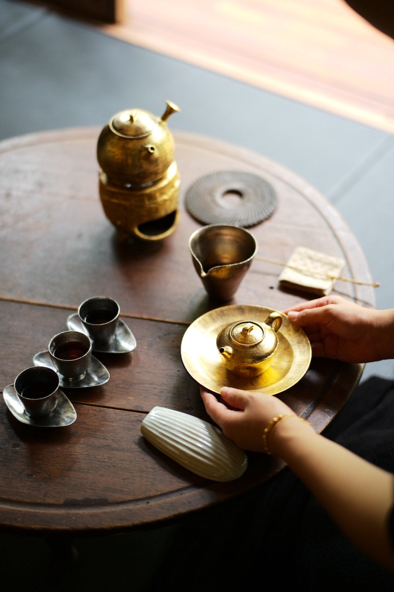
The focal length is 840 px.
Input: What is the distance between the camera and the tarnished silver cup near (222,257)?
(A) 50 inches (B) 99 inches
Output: A
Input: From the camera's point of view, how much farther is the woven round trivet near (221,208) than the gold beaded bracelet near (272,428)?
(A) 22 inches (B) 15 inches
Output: B
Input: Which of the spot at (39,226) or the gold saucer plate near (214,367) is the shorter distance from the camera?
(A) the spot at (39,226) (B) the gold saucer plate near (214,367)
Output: B
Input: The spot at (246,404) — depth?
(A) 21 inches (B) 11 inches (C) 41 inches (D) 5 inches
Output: C
